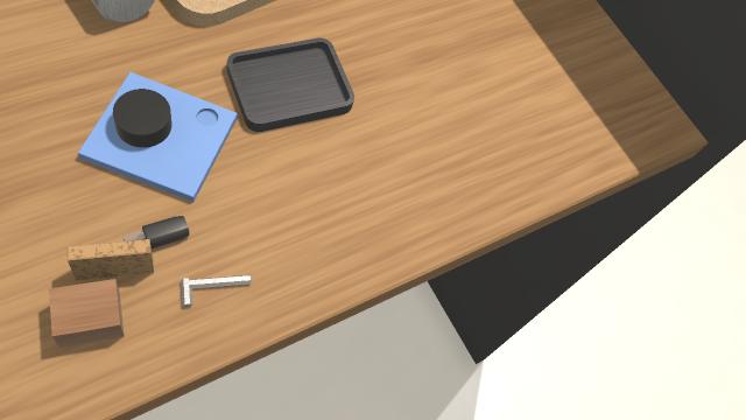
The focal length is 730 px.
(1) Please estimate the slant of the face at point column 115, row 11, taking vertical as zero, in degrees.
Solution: 0 degrees
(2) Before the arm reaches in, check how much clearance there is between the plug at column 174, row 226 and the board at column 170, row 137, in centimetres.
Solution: 2 cm
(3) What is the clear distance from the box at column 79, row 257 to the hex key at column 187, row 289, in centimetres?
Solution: 2 cm
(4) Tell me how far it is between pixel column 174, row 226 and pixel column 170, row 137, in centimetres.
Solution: 8 cm
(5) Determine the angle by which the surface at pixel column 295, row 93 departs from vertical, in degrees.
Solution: 90 degrees
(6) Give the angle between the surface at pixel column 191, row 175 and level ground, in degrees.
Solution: 0 degrees
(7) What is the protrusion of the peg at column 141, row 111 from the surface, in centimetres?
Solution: 2 cm
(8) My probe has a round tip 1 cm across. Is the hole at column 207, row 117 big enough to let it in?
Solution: Yes
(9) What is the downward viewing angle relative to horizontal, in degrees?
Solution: 61 degrees
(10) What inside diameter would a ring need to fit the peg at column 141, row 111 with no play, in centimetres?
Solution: 4 cm
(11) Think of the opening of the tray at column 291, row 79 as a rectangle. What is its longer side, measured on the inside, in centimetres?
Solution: 9 cm
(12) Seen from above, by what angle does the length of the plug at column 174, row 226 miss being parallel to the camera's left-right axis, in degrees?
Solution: 25 degrees
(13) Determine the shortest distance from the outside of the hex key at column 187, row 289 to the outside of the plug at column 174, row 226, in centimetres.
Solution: 3 cm
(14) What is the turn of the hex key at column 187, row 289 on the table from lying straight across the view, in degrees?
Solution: 9 degrees
